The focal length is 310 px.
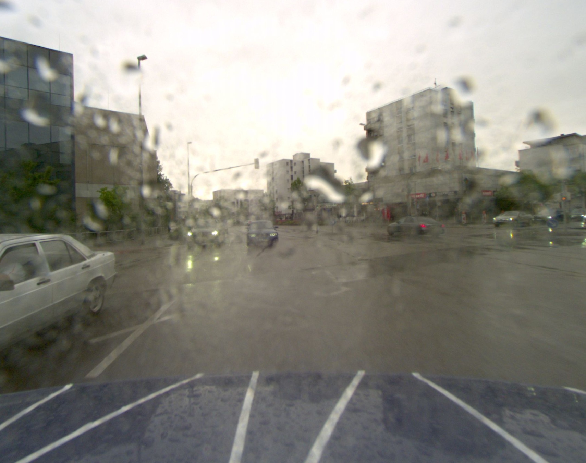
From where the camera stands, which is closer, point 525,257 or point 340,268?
point 340,268

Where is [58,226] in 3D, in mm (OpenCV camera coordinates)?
(-15636, -325, 18990)

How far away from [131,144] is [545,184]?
5445cm

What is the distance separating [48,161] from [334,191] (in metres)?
56.9

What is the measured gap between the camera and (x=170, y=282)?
786 centimetres

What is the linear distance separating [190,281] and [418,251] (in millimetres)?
10934

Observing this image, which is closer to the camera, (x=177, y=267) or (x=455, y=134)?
(x=177, y=267)

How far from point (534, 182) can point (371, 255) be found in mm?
46821

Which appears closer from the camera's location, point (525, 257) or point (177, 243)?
point (525, 257)

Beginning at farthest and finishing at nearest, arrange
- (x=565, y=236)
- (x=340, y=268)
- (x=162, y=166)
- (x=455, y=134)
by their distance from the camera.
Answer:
(x=455, y=134)
(x=162, y=166)
(x=565, y=236)
(x=340, y=268)

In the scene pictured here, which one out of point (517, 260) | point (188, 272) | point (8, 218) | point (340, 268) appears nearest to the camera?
point (188, 272)

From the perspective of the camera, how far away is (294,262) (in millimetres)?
11606

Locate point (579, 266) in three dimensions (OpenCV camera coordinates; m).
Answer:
(8.96, 1.08, 11.18)

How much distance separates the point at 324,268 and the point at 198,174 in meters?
18.9

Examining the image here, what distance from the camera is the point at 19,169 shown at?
2056 cm

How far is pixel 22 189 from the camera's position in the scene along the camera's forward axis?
16700 mm

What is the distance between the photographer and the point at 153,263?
37.7 feet

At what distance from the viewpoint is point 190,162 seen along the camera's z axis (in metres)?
41.1

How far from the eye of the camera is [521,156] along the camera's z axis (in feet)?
266

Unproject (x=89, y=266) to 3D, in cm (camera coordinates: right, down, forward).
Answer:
(-327, 55, 466)

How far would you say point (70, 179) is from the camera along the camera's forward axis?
22765 mm

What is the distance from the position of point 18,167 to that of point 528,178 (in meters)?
59.1

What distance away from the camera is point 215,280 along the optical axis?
8.07 metres
